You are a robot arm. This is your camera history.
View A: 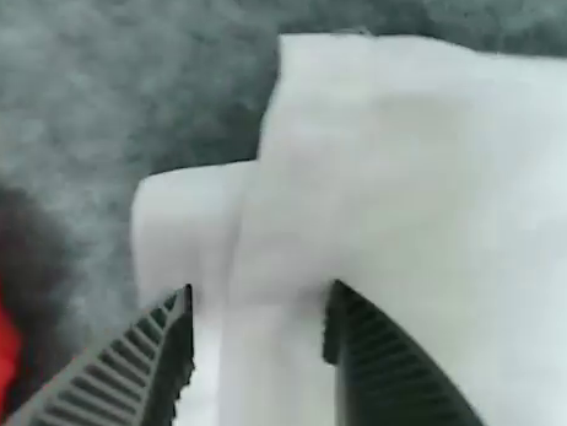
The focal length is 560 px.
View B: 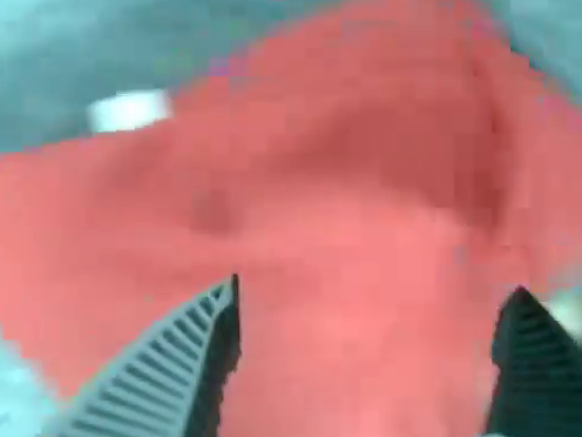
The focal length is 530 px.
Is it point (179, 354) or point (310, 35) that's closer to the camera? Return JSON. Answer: {"estimate": "point (179, 354)"}
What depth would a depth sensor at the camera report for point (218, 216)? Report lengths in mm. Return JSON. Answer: {"estimate_mm": 172}
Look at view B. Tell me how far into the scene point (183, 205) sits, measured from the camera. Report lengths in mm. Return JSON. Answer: {"estimate_mm": 170}
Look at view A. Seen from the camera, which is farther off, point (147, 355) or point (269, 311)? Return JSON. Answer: {"estimate": "point (269, 311)"}
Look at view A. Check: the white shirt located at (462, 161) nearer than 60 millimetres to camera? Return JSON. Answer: {"estimate": false}
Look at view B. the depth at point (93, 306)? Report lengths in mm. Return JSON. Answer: {"estimate_mm": 194}
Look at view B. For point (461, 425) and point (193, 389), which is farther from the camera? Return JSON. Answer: {"estimate": "point (461, 425)"}
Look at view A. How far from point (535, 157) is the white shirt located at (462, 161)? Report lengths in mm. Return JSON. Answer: {"estimate_mm": 16}
